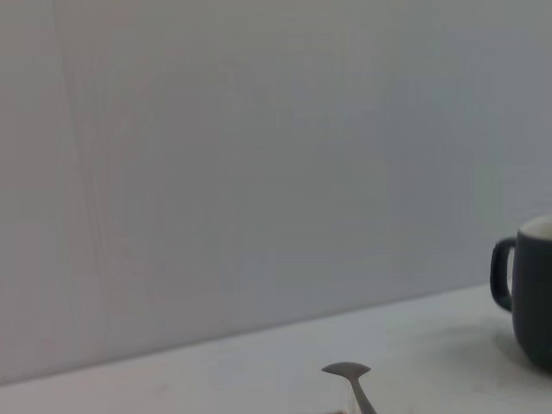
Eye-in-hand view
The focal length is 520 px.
**How far into the scene is the spot at (x=467, y=385), counting from the camera?
a. 8.0 cm b. 34.4 cm c. 16.6 cm**
b

**How far into the scene is the spot at (x=15, y=139), counting from the camera?
a. 41.2 cm b. 19.4 cm**
a

**How far into the scene is the spot at (x=231, y=295), counting from the camera?
a. 33.2 cm b. 47.4 cm c. 23.3 cm**
b

**How far into the scene is the spot at (x=82, y=15), counting from the camera?
a. 27.2 cm b. 12.0 cm c. 41.1 cm d. 18.0 cm**
c

**How far into the scene is the spot at (x=516, y=129), counting from the camera?
a. 241.7 cm b. 113.2 cm c. 53.0 cm d. 515.9 cm**
c

**How far into the scene is the spot at (x=118, y=343), counting from the camera?
a. 26.1 cm b. 45.4 cm c. 15.0 cm d. 79.0 cm**
b

**Depth of the spot at (x=160, y=45) from the viewer?
a. 42.9 cm b. 82.8 cm**
a

